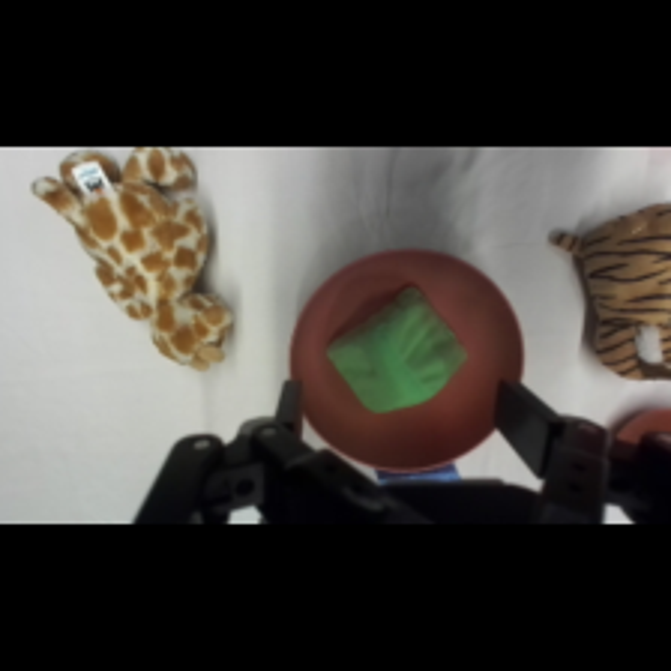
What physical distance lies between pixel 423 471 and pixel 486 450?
0.077 metres

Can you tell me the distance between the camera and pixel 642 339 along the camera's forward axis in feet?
0.887

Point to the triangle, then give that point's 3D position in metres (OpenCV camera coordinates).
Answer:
(399, 354), at (0.047, 0.011, 0.270)

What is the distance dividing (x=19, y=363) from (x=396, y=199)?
38.4 centimetres

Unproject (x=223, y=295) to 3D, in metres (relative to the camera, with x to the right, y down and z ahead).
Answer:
(-0.102, -0.040, 0.325)

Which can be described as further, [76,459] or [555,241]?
[76,459]

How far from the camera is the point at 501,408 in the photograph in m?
0.147

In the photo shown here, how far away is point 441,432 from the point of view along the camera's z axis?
1.000 ft

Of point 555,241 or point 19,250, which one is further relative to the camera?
point 19,250

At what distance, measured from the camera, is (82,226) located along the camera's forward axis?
0.866 feet

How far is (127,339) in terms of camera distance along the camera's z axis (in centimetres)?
33.8

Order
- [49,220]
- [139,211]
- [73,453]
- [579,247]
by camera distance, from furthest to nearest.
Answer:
[73,453]
[49,220]
[579,247]
[139,211]

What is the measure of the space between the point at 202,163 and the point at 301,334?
168 millimetres

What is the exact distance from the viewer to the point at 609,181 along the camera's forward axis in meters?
0.292

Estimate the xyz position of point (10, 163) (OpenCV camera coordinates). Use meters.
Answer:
(-0.279, -0.152, 0.310)

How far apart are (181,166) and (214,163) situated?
0.028 meters

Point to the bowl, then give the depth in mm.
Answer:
(325, 325), 303 mm

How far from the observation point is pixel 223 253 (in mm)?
318

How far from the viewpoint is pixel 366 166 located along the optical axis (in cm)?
29.8
